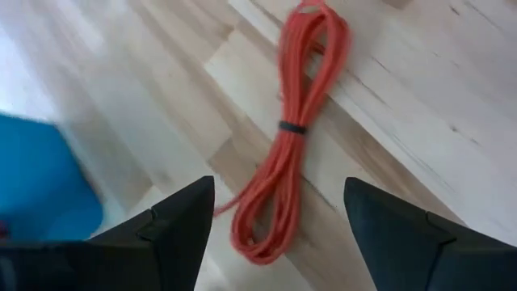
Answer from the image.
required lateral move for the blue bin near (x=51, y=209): left
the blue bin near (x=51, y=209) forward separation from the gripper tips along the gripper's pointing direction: 5.7 cm
